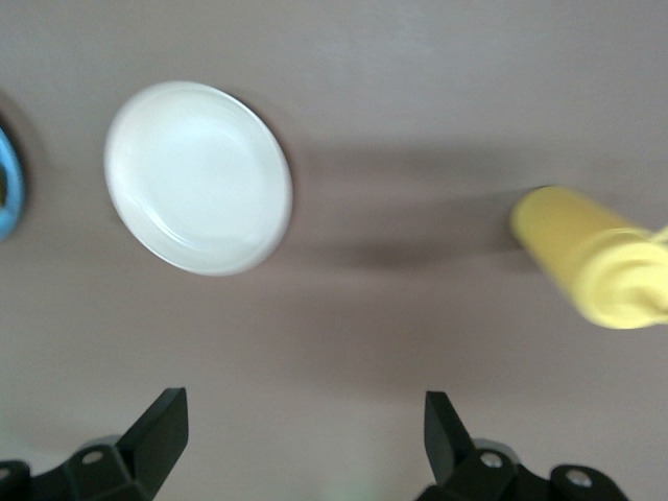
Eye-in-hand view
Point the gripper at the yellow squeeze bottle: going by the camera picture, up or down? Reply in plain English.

Camera frame says up.

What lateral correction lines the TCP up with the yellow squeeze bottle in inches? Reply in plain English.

Close to 7.1 inches to the right.

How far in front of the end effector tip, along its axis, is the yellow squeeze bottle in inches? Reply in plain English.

3.5 inches from the fingertips.

